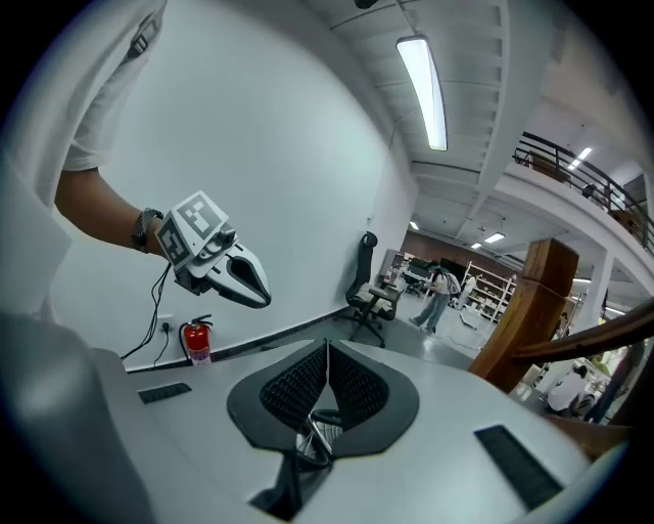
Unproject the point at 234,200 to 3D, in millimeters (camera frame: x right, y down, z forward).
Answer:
(-465, -315, 662)

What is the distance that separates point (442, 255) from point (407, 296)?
7.409 ft

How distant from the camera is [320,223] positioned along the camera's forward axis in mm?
1164

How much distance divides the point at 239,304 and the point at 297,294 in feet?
1.608

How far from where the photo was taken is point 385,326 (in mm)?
2041

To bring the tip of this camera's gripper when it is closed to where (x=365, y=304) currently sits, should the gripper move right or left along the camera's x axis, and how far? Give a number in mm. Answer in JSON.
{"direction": "right", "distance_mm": 375}

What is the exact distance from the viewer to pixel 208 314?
0.666 metres

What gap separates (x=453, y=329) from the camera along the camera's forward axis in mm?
3023

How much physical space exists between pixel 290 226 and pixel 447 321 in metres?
4.474

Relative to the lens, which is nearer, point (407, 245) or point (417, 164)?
point (417, 164)

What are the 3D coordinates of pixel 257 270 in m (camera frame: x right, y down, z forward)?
(-0.127, 0.012, 0.258)

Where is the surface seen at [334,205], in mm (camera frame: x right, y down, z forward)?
(46, -477, 1206)

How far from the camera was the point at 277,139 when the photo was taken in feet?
2.223

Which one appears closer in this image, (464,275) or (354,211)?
(354,211)

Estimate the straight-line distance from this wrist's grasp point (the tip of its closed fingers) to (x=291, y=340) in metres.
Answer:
1.405

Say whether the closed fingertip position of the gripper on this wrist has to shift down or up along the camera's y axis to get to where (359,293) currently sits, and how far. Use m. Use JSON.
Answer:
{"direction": "down", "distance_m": 0.251}

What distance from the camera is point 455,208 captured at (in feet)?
10.032

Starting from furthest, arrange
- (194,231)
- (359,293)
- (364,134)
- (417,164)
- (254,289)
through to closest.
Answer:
(417,164), (359,293), (364,134), (254,289), (194,231)

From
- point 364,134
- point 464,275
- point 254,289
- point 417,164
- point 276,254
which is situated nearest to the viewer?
point 254,289

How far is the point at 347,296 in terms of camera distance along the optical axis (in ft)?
5.440

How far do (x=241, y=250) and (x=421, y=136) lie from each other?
7.815ft

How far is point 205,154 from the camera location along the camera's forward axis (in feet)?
1.569

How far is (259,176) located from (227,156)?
189 millimetres

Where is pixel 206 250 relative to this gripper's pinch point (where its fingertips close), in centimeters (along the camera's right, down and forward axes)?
(-16.7, -7.3, 8.1)

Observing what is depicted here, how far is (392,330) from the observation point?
6.633ft

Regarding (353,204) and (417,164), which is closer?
(353,204)

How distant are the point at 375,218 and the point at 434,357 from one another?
195.2cm
